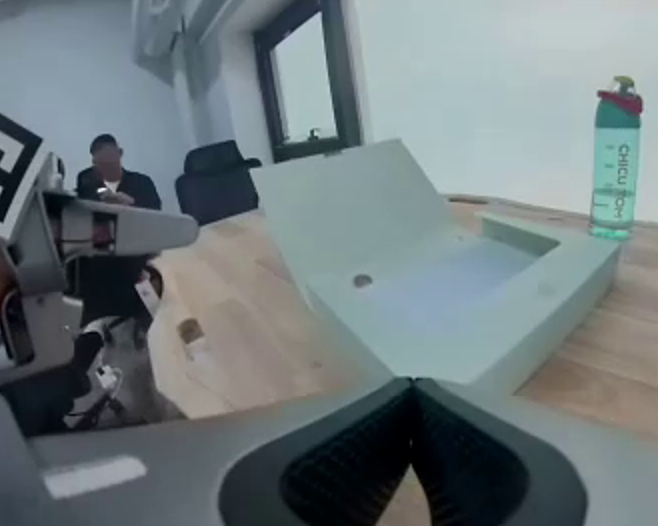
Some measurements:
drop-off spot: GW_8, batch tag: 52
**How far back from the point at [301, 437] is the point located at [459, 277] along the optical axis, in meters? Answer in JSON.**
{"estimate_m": 0.307}

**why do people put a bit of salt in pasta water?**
it seasons the pasta while it cooks so it tastes better.

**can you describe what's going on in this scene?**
a robot gripper is positioned over a wooden table that has an open, pale green box on it and a bottle off to the right. in the background, a person in dark clothes is near a black office chair, and there's a dark-framed window in the wall.

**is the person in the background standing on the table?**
no, the person is off to the left, away from the table.

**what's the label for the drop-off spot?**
GW_8

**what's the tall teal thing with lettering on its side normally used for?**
carrying drinking water

